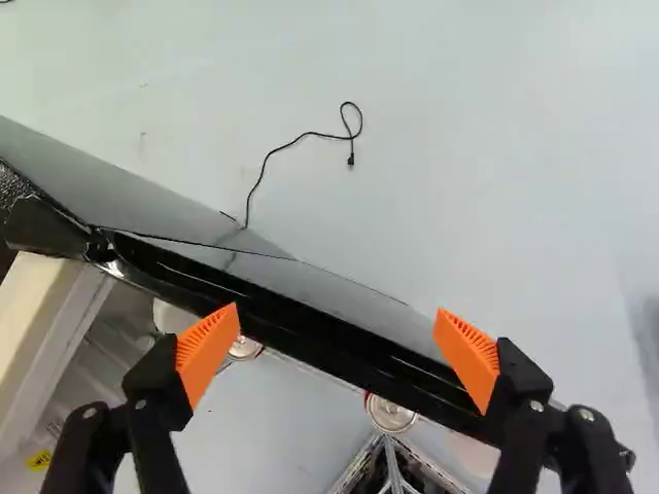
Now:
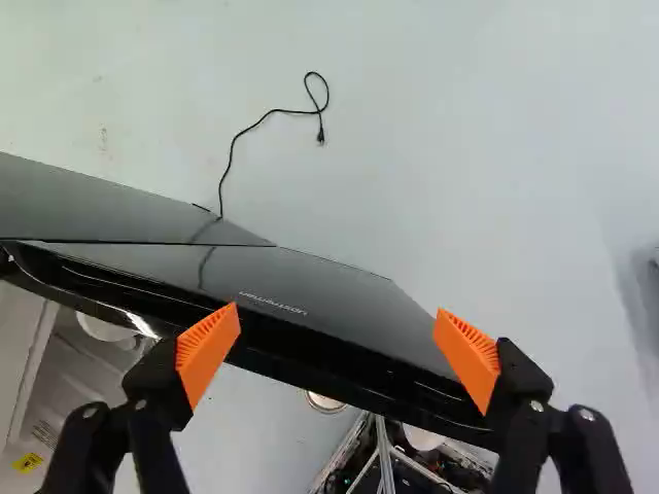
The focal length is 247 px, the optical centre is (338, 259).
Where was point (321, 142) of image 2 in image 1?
[351, 167]
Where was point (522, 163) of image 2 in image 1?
[542, 203]
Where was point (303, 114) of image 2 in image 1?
[335, 139]
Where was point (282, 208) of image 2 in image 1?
[307, 225]
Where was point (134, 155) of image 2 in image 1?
[169, 161]
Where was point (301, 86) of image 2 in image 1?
[336, 114]
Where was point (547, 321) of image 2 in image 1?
[561, 361]
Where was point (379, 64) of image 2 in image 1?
[412, 100]
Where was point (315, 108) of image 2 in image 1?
[348, 134]
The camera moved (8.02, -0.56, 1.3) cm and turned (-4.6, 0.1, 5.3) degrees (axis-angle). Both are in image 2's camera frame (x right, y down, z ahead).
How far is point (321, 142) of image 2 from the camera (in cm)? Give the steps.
In image 1: (351, 167)
Lens distortion: small
With the camera's turn undone = (351, 167) rotated by (4.6, -0.1, -5.3) degrees = (341, 143)
Disparity in x = 341 − 321 = 20 px
Pixels from centre = 341 − 338 = 3 px
Depth = (focal length × move right − pixels from centre × move ahead) ÷ disparity = (247 × 8.02 − 3 × 1.3) ÷ 20 = (1980.94 − 3.9) ÷ 20 = 1977.04 ÷ 20 = 98.9 cm
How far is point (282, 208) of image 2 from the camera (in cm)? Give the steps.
In image 1: (307, 225)
Lens distortion: small
With the camera's turn undone = (307, 225) rotated by (4.6, -0.1, -5.3) degrees = (302, 208)
Disparity in x = 302 − 282 = 20 px
Pixels from centre = 302 − 338 = -36 px
Depth = (focal length × move right − pixels from centre × move ahead) ÷ disparity = (247 × 8.02 − (-36) × 1.3) ÷ 20 = (1980.94 − (-46.8)) ÷ 20 = 2027.74 ÷ 20 = 101.4 cm
